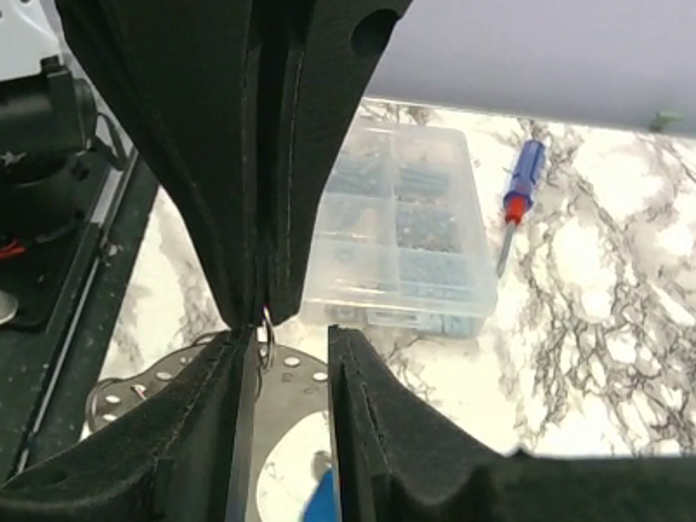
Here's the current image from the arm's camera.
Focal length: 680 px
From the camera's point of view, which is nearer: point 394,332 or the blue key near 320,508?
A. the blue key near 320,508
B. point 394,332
A
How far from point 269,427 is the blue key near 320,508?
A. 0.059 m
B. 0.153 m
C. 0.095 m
A
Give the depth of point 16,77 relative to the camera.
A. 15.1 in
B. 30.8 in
A
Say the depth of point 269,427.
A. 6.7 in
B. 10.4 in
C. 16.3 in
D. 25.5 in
C
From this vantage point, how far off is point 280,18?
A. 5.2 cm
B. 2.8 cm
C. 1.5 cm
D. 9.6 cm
D
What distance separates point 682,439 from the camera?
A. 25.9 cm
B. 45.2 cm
B
